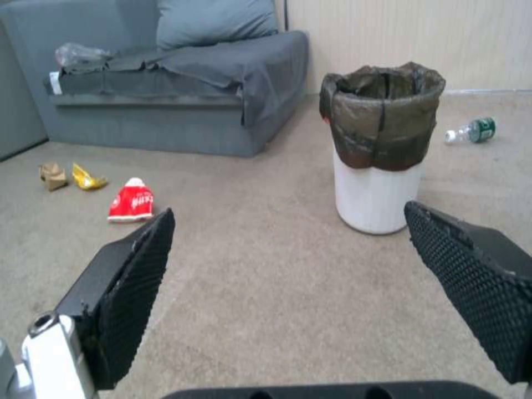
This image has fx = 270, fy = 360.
Of the red cup near (132, 200) and the trash bin near (376, 194), the lower depth value goes to the trash bin.
The breadth of the trash bin near (376, 194) is about 201 millimeters.
As the crow flies, the trash bin near (376, 194) to the red cup near (132, 200) is 677 millimeters.
